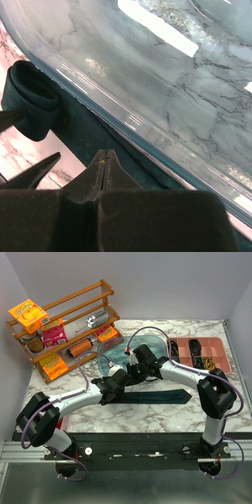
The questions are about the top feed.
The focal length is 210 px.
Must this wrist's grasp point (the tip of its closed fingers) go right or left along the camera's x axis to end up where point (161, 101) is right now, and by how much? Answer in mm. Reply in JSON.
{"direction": "right", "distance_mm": 45}

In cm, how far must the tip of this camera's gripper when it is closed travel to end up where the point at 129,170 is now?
6.7

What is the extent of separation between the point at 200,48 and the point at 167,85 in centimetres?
3.8

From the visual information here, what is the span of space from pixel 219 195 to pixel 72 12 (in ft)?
0.712

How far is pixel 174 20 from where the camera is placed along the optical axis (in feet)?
0.533

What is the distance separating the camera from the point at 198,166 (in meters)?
0.187

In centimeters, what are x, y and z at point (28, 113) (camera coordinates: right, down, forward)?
(-9.6, -1.3, 19.8)

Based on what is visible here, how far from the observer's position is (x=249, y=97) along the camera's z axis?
0.157m

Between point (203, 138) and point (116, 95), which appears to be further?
point (116, 95)

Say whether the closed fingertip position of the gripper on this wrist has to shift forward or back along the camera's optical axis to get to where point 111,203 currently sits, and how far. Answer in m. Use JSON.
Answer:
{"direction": "back", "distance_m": 0.116}

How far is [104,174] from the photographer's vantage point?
9.6 cm

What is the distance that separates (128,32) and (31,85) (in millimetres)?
108

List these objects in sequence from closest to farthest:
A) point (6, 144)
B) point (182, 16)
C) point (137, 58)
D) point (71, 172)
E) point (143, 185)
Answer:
point (182, 16), point (137, 58), point (143, 185), point (71, 172), point (6, 144)

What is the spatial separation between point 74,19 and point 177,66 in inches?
4.26

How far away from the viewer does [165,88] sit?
0.590ft

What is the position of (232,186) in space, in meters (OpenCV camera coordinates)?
(0.091, 0.052, 0.180)

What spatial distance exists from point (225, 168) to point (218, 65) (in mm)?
86

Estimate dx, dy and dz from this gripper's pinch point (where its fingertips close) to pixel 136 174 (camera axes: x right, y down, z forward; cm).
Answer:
(2.4, 2.8, 5.9)

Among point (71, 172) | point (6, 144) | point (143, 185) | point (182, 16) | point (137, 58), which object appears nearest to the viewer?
point (182, 16)

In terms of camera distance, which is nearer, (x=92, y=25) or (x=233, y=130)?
(x=233, y=130)

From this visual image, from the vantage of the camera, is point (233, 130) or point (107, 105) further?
point (107, 105)

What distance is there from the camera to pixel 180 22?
16.1 centimetres

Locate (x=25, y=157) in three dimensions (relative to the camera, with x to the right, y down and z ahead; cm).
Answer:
(-13.9, 4.3, 27.7)

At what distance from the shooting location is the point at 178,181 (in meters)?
0.196

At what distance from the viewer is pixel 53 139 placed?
247 mm

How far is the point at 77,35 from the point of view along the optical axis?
19.7 centimetres

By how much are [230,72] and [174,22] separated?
58 mm
